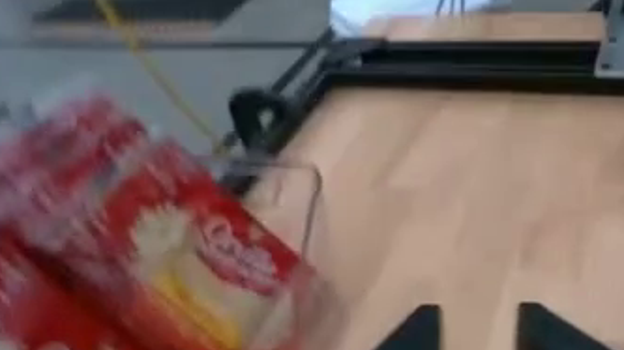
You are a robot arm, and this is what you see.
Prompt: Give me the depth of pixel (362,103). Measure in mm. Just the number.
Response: 645

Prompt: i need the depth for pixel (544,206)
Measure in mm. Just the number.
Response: 444

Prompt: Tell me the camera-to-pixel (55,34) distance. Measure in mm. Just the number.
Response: 3924

